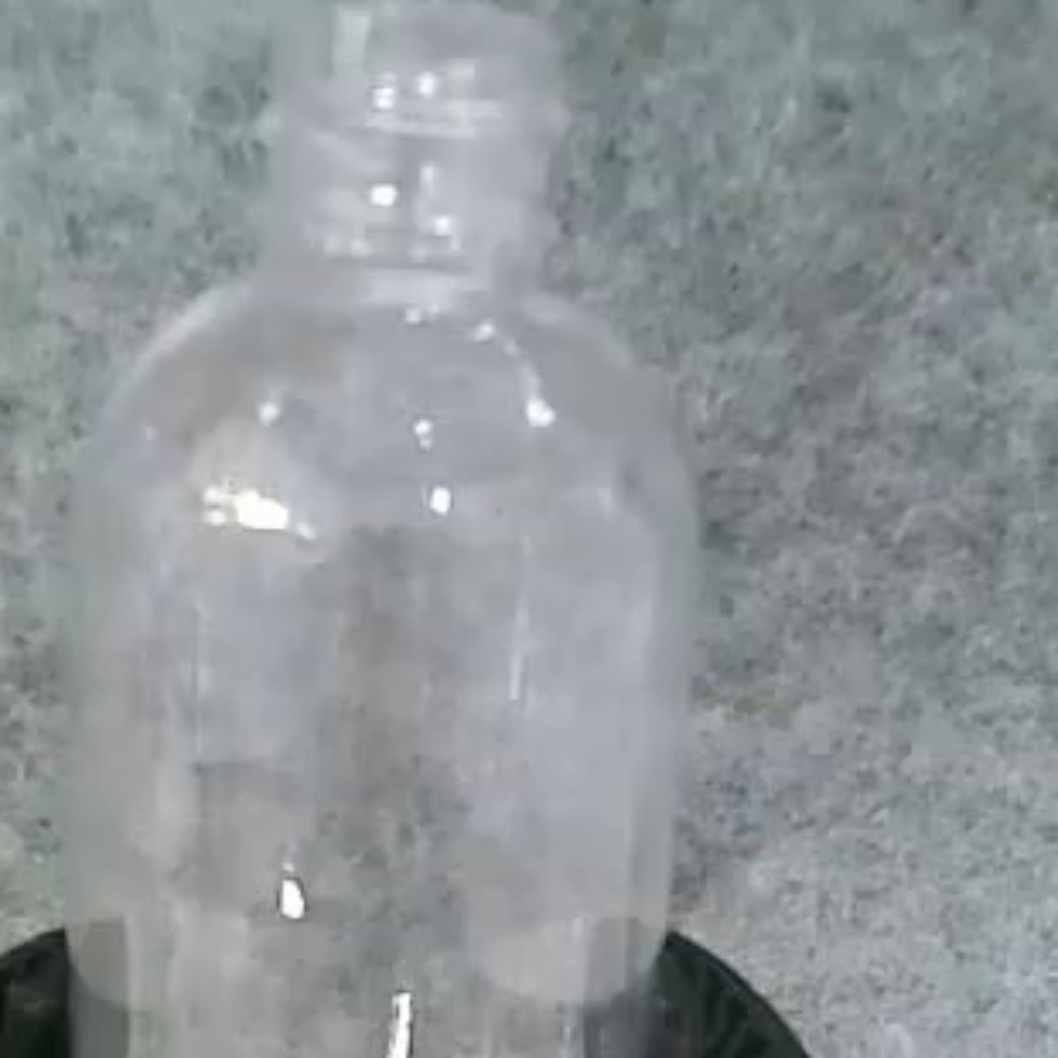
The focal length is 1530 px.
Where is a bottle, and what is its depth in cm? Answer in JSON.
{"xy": [387, 506], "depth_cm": 13.2}
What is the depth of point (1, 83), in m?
0.13
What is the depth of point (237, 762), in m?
0.14
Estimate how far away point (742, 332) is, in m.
0.15
